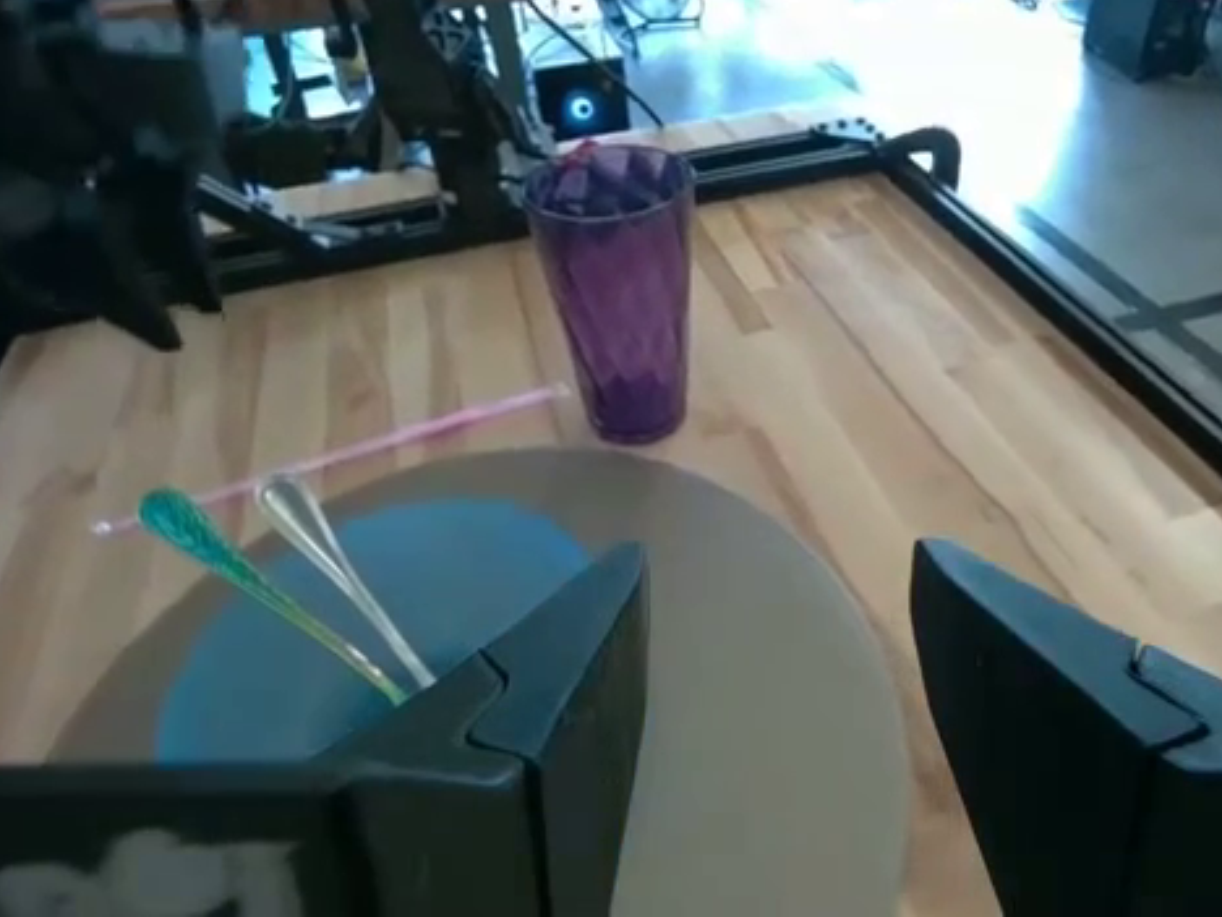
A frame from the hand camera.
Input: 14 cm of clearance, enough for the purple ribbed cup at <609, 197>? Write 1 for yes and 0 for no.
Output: 1
